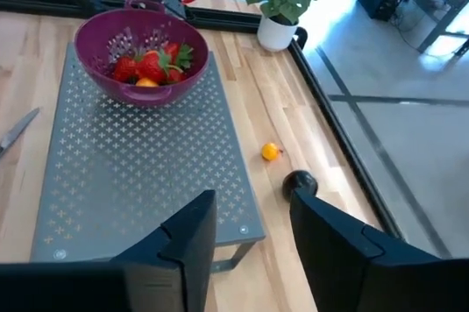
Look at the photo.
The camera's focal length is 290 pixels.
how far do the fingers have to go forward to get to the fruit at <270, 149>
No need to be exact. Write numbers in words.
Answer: Forty centimetres.
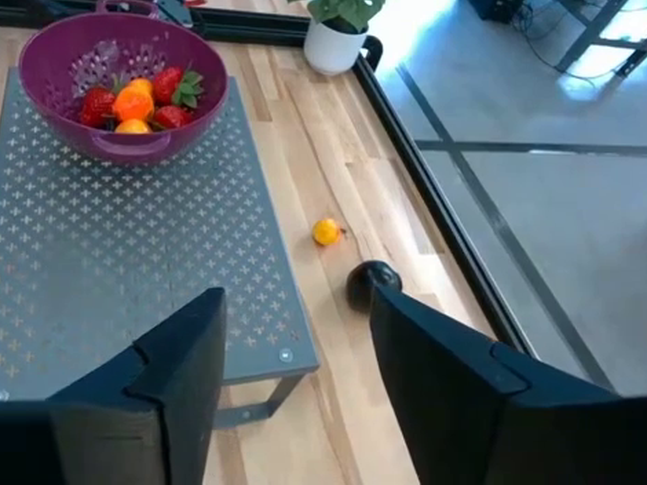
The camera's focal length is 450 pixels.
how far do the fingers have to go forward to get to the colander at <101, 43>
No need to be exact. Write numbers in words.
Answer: Thirty-one centimetres.
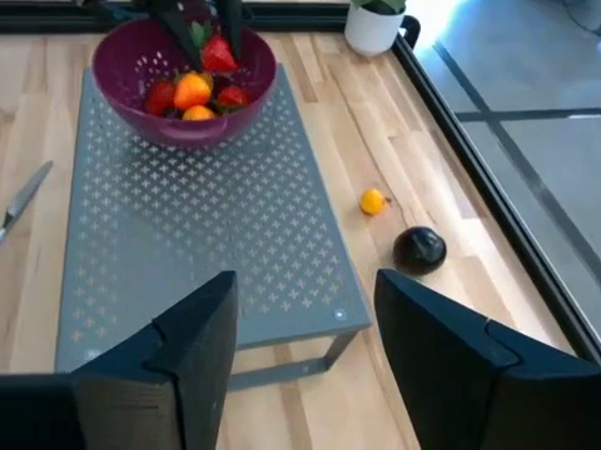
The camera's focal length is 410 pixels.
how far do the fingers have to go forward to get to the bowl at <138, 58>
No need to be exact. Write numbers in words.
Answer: Thirty centimetres.
